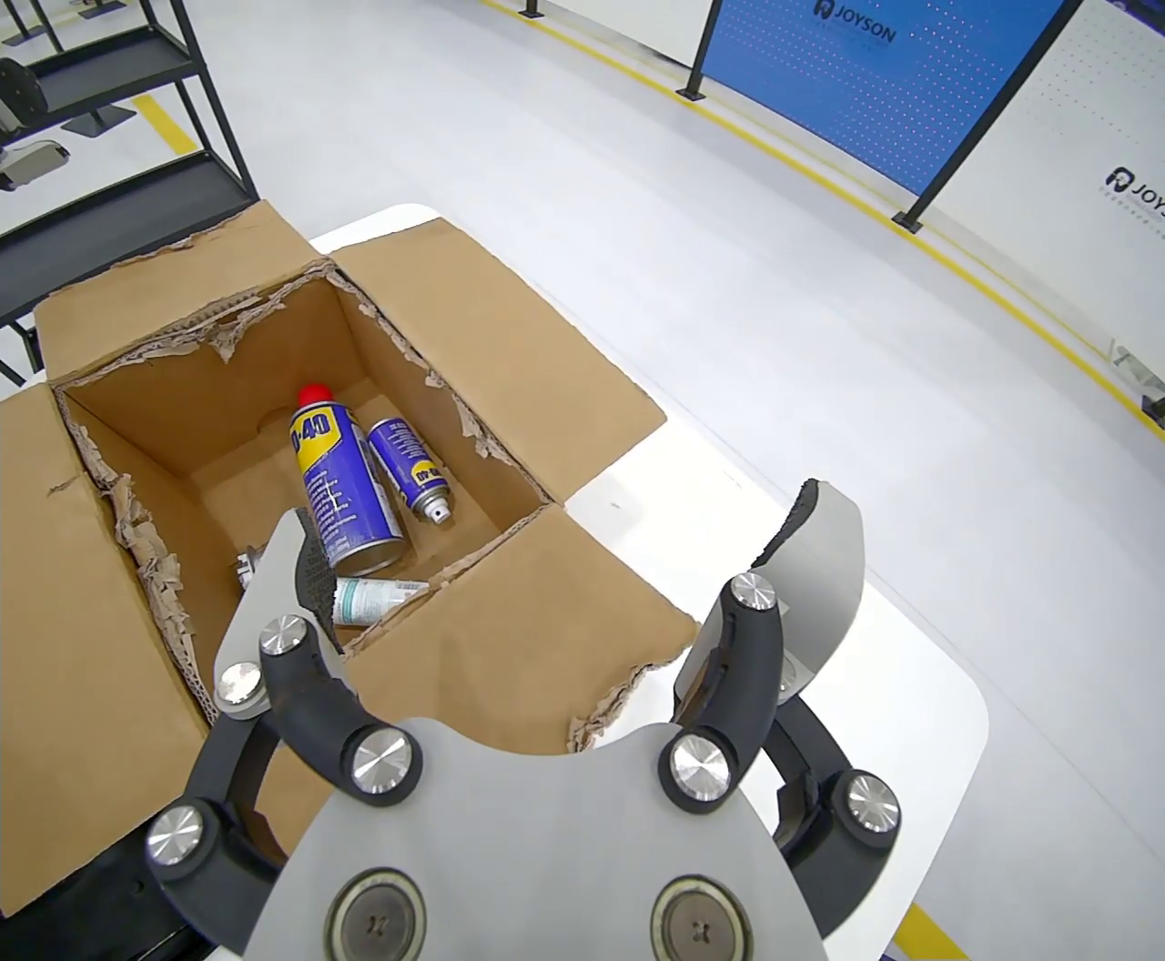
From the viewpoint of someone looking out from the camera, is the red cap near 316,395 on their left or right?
Left
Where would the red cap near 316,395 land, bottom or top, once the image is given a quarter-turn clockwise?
Top
